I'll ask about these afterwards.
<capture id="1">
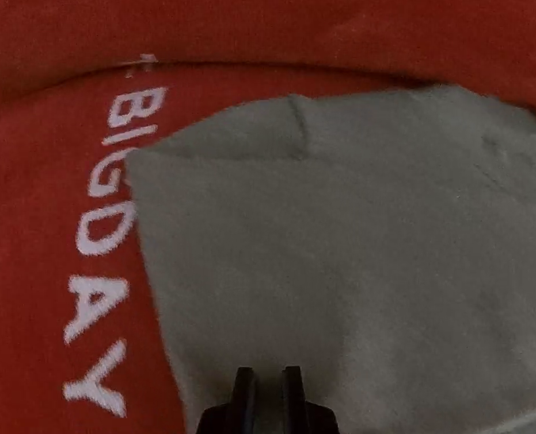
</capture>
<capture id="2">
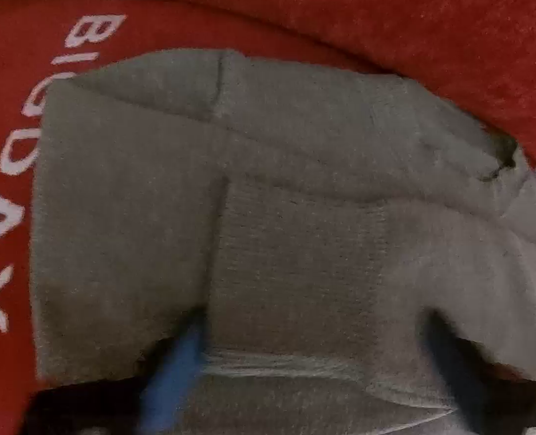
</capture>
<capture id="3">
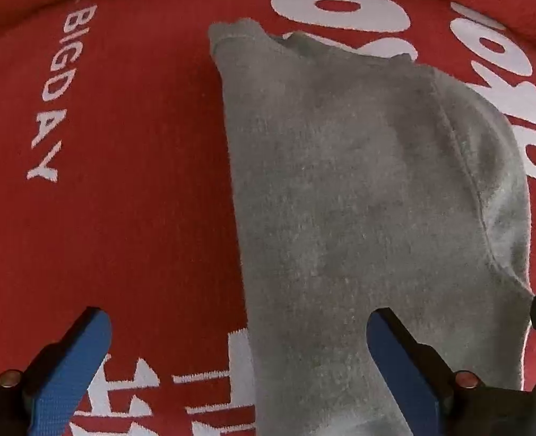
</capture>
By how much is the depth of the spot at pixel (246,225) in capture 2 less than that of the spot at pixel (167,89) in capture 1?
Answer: 0.080 meters
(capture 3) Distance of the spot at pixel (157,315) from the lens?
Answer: Around 0.202 meters
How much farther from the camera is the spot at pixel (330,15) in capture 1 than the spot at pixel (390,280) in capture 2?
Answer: 0.029 meters
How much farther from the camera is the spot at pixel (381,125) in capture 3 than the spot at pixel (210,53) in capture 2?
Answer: 0.046 meters
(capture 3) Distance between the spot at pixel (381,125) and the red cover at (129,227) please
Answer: Around 0.179 meters
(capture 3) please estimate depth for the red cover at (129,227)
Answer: Around 0.209 meters
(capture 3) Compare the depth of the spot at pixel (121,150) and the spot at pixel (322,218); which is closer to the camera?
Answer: The spot at pixel (322,218)
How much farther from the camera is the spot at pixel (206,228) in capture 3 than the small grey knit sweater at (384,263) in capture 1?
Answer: 0.055 meters
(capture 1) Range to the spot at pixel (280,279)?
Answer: Around 0.154 meters
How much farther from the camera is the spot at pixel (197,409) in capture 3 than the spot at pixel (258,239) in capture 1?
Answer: 0.035 meters
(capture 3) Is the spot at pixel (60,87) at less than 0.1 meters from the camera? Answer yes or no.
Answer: No
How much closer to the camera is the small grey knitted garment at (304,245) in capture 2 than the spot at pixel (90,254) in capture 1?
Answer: 0.029 meters
